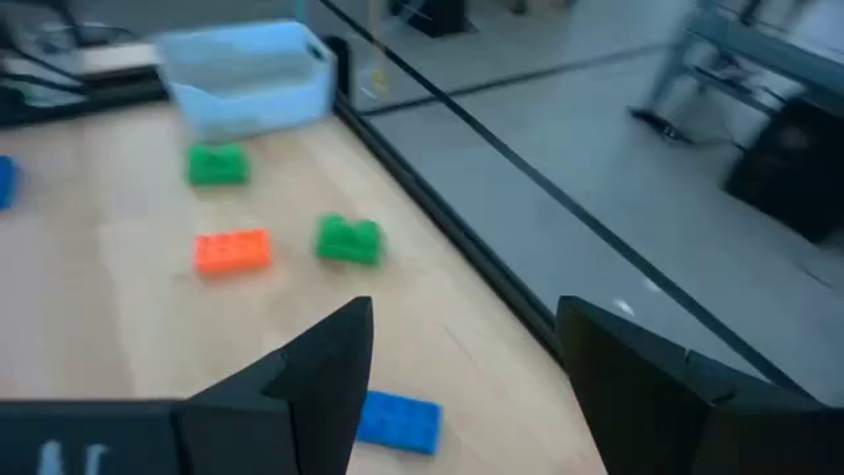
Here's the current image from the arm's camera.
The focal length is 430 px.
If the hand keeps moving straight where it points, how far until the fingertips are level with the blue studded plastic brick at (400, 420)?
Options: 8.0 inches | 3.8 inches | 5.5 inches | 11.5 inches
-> 5.5 inches
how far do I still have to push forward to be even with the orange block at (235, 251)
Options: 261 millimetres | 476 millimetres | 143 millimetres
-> 261 millimetres
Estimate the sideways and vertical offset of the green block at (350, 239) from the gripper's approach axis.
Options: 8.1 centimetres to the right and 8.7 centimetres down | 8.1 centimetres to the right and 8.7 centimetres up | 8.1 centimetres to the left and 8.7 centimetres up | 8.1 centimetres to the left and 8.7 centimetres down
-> 8.1 centimetres to the left and 8.7 centimetres down
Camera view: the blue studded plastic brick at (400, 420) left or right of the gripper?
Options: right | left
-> left
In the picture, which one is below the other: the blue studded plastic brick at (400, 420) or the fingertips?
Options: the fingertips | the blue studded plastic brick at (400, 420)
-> the blue studded plastic brick at (400, 420)
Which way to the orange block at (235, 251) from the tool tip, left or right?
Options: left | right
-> left
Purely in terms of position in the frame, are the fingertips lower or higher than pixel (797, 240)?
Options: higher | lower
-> lower
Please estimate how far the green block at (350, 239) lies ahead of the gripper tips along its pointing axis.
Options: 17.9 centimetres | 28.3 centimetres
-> 28.3 centimetres
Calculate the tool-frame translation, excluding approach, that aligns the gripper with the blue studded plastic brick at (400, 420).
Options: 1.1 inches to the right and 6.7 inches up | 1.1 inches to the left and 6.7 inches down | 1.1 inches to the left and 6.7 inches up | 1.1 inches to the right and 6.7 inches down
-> 1.1 inches to the left and 6.7 inches down
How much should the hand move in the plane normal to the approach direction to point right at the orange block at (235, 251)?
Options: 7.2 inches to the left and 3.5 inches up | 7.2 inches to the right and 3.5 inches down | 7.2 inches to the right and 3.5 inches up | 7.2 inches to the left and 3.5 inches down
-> 7.2 inches to the left and 3.5 inches down
